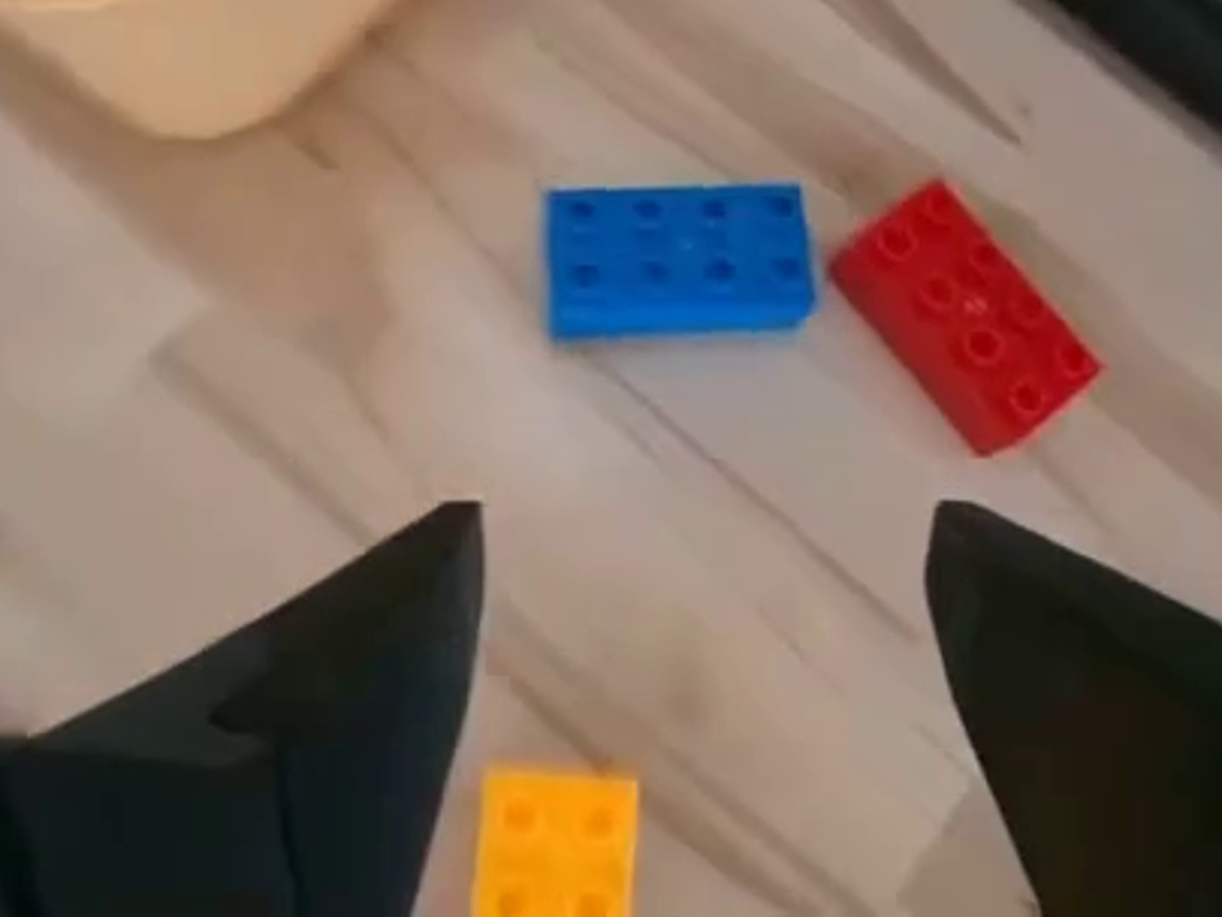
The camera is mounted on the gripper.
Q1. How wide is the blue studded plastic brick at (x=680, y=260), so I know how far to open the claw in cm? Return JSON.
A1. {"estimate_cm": 3.6}

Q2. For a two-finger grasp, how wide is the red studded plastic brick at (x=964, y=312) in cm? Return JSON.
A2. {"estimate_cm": 3.5}

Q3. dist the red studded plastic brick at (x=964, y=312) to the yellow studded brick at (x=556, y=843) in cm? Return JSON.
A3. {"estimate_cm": 15.0}

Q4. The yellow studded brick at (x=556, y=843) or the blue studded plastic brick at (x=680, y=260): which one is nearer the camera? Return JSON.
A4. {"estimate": "yellow studded brick"}

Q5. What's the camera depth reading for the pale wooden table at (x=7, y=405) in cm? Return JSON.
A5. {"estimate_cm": 22.6}

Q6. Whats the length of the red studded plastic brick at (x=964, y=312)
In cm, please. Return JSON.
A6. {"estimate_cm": 6.3}

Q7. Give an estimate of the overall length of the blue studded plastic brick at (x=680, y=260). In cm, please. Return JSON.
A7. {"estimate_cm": 6.4}

